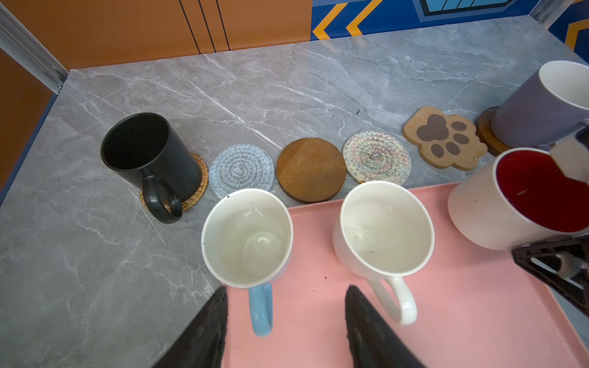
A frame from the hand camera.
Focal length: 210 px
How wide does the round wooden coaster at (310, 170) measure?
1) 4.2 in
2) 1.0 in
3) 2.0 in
1
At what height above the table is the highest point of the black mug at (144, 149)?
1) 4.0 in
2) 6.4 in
1
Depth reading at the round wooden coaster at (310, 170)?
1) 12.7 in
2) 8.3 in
1
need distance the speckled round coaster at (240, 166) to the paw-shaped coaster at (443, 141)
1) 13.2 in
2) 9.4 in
1
